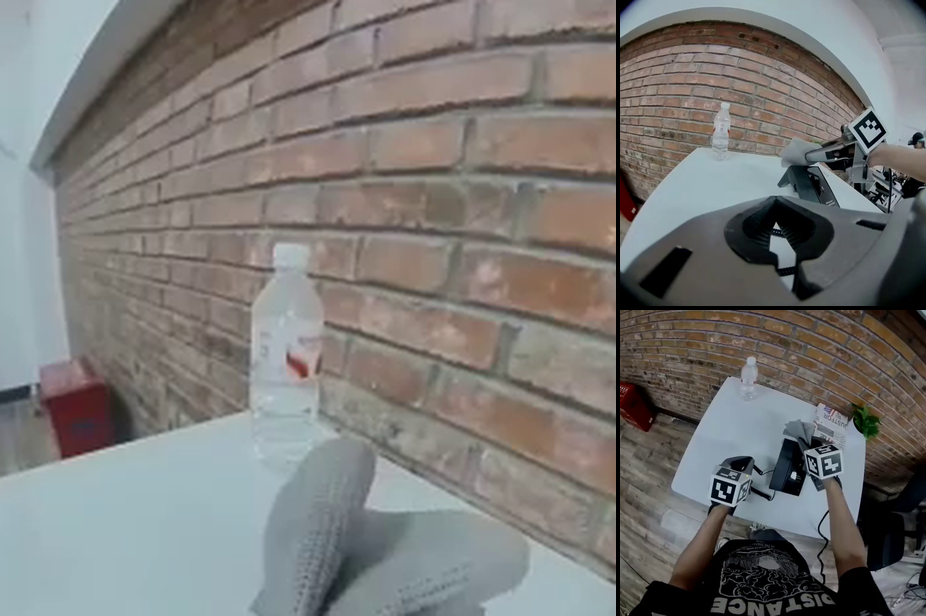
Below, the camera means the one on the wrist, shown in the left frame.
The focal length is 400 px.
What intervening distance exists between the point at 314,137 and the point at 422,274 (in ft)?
0.768

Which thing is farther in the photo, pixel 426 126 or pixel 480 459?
pixel 426 126

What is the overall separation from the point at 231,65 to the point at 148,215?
449 millimetres

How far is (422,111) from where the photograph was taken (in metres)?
0.395

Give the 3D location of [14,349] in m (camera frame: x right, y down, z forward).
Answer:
(-1.873, 0.169, 2.271)

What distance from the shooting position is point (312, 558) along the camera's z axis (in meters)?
0.089

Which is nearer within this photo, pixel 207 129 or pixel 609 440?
pixel 609 440

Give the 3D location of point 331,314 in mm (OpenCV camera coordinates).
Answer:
(28, 8, 504)

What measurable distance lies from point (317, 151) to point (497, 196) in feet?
0.800

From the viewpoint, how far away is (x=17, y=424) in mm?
1992

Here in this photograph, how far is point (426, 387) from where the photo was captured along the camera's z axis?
1.299ft

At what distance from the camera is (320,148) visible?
0.507 m

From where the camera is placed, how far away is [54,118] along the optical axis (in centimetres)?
137.8

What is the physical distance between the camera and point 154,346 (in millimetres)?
1025

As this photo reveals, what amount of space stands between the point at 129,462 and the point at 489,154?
46.4 centimetres

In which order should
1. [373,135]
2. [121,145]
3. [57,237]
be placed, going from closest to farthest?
[373,135] → [121,145] → [57,237]

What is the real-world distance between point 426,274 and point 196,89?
611mm

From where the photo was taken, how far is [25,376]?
2319 mm

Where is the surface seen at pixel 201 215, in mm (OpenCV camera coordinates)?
(-192, -174, 754)

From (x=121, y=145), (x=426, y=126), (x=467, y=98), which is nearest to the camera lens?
(x=467, y=98)

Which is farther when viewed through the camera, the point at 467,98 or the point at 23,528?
the point at 467,98

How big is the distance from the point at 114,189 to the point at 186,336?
650 mm

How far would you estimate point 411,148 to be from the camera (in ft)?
1.335
